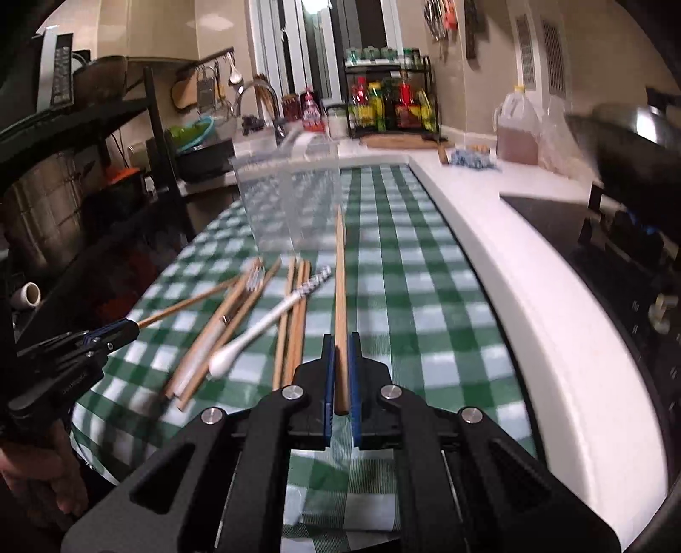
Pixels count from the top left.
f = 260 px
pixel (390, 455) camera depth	6 in.
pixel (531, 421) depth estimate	6 in.
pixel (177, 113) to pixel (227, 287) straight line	58 in.
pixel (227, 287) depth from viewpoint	13 in.
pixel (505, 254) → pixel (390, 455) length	9 in.
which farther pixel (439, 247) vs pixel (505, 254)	Pixel (439, 247).
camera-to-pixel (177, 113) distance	42 in.
